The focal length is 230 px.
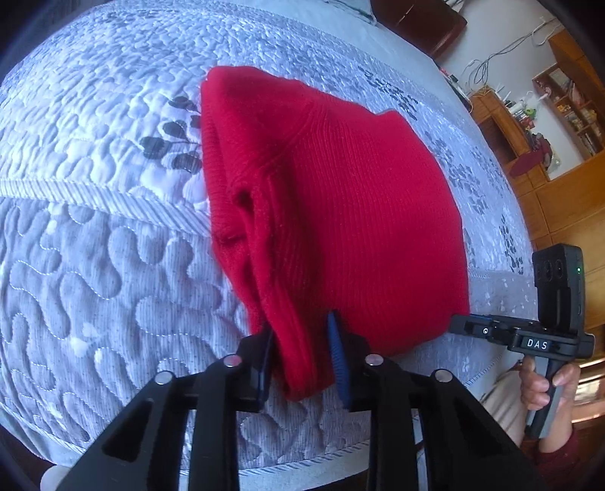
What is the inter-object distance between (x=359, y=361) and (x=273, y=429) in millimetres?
72

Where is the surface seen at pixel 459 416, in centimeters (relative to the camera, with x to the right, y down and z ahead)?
(5.0, 5.1, 4.8)

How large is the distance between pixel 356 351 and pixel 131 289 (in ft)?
0.35

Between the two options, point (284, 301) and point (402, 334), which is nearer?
point (284, 301)

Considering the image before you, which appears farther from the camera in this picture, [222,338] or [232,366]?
[222,338]

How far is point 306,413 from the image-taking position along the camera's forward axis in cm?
11.4

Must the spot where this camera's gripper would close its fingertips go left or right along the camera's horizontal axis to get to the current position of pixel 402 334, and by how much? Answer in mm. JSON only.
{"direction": "right", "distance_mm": 69}

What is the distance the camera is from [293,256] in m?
0.11

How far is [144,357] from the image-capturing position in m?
0.08

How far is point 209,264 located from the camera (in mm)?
117

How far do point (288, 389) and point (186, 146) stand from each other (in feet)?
0.53

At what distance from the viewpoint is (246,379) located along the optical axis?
7.1 cm

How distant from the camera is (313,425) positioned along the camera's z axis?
113 mm

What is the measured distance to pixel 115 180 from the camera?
3.95 inches

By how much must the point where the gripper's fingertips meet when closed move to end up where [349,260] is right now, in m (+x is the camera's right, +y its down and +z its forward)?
(0.028, -0.032, 0.001)

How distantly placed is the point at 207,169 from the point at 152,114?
79 mm

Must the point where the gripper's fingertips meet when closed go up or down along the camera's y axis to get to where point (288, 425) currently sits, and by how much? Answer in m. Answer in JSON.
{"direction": "down", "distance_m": 0.062}

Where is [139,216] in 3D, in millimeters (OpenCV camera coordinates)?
(-89, -22, 104)

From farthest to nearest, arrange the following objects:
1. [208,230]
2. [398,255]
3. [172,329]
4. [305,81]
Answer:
[305,81] → [398,255] → [208,230] → [172,329]

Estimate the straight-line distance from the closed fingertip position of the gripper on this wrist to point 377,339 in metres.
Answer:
0.05

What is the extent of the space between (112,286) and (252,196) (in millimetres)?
85

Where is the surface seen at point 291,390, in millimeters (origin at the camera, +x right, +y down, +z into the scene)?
(-5, 64, 98)

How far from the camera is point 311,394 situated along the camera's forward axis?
10.2cm

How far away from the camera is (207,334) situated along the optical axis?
104mm

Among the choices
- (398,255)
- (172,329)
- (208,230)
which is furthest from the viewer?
(398,255)

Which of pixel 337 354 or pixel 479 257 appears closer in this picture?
pixel 337 354

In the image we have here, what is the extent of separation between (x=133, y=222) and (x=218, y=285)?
60 millimetres
